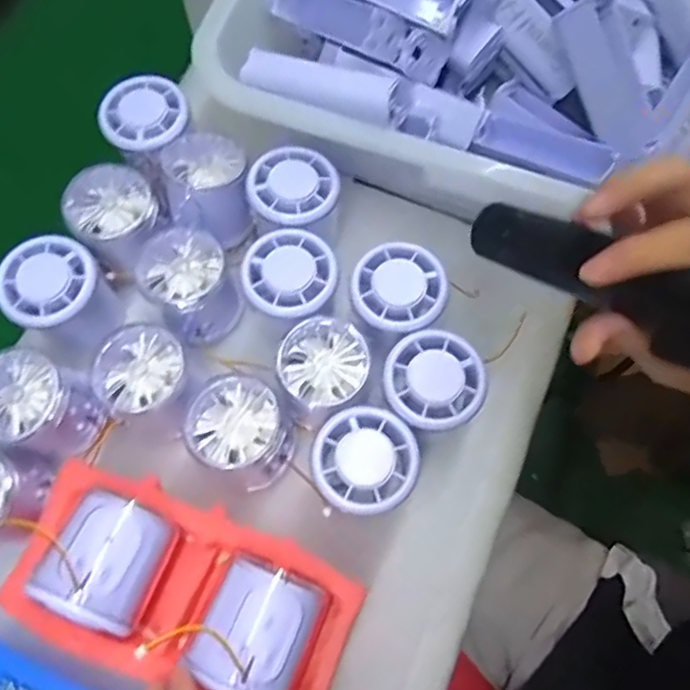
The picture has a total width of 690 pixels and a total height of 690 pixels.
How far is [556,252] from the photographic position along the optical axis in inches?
12.57

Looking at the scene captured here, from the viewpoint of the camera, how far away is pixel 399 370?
35.0cm

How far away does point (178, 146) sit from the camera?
1.315ft

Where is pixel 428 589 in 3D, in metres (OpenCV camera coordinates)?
(0.048, 0.143, 0.357)

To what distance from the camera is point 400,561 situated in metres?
0.361

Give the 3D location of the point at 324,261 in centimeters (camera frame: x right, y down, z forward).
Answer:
(-1.2, -4.9, 37.3)

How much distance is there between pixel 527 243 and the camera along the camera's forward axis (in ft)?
1.084

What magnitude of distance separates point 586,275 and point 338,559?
0.208 m

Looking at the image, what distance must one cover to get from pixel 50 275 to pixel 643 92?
1.257 feet

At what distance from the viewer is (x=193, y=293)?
37.0 centimetres

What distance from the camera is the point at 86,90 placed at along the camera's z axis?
2.307 ft

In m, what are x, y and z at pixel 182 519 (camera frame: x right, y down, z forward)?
(-0.088, 0.095, 0.334)

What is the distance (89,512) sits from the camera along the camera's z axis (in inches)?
12.13

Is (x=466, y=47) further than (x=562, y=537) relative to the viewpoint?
No

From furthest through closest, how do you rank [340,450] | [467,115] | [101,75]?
[101,75]
[467,115]
[340,450]

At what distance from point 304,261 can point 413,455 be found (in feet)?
0.427

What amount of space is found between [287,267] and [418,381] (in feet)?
0.338

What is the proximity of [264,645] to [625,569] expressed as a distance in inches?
14.95

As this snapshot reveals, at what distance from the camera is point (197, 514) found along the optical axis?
33.5cm

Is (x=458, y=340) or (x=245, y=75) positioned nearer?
(x=458, y=340)

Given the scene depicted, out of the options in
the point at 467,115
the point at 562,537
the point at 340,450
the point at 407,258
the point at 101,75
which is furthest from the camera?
the point at 101,75

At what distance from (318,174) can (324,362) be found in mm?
121
